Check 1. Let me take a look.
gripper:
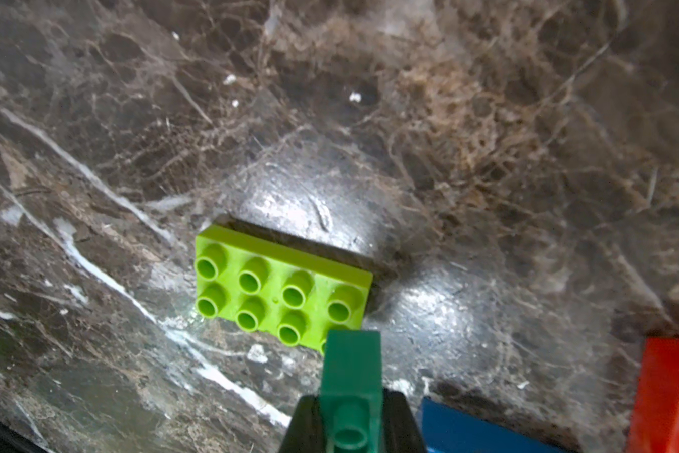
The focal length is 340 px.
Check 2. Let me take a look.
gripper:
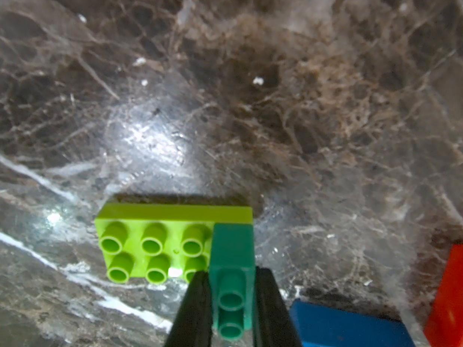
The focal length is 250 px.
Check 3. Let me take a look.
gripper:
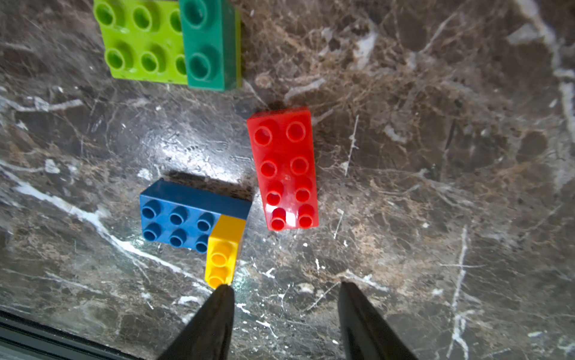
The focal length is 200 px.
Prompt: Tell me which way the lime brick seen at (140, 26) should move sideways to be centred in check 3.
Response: right

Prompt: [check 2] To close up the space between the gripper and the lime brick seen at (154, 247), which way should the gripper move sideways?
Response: left

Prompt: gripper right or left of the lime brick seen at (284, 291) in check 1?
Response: right

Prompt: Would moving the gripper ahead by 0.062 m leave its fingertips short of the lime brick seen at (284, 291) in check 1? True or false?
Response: false

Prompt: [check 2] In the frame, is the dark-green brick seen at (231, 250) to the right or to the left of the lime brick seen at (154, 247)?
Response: right

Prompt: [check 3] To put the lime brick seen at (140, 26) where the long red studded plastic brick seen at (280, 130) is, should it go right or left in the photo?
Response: right

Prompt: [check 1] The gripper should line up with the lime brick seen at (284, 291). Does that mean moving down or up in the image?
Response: up

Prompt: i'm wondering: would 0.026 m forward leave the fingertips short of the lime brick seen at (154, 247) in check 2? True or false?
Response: false

